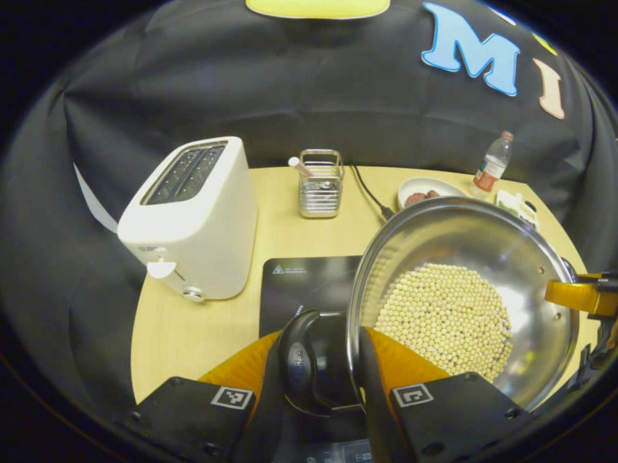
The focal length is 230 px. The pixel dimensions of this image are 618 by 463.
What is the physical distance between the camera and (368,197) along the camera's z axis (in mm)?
450

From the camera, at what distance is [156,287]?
0.30 metres

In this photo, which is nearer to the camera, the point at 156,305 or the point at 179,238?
the point at 179,238

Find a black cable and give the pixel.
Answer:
(386, 211)

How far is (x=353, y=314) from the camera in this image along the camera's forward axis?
0.13m

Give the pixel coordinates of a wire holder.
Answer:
(319, 183)

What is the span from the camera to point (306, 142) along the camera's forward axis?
0.48 metres

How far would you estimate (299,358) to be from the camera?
0.10 m

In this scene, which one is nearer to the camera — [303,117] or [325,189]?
[325,189]

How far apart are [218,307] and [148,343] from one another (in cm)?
14.9

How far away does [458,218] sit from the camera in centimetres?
19.4

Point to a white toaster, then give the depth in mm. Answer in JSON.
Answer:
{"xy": [191, 217], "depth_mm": 191}

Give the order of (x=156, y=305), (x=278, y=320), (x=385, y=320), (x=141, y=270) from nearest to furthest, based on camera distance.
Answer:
(x=385, y=320) → (x=278, y=320) → (x=156, y=305) → (x=141, y=270)

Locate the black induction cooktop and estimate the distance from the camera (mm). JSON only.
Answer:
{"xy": [299, 281], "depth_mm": 277}

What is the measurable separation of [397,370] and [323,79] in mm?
501

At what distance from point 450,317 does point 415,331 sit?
4.5 centimetres

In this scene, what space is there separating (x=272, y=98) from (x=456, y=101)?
438 millimetres

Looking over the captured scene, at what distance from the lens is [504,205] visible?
0.43 meters

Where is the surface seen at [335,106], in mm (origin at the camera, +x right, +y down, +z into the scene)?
(54, -305, 402)

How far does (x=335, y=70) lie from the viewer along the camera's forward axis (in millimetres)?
329

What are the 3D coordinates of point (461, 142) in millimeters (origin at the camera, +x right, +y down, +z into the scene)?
(419, -286, 461)

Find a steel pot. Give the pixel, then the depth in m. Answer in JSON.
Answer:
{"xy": [465, 245], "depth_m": 0.209}
